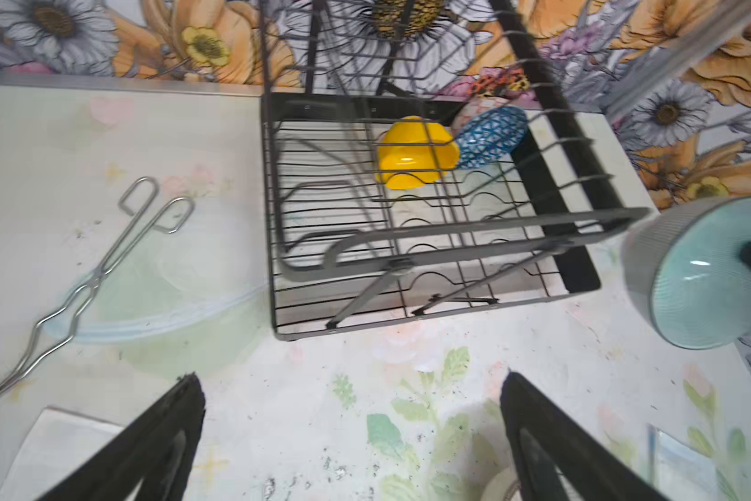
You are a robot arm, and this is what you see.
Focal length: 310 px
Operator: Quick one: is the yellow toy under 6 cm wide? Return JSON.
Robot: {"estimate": false}
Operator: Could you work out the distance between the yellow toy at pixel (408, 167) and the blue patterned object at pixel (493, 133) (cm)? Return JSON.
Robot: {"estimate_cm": 14.2}
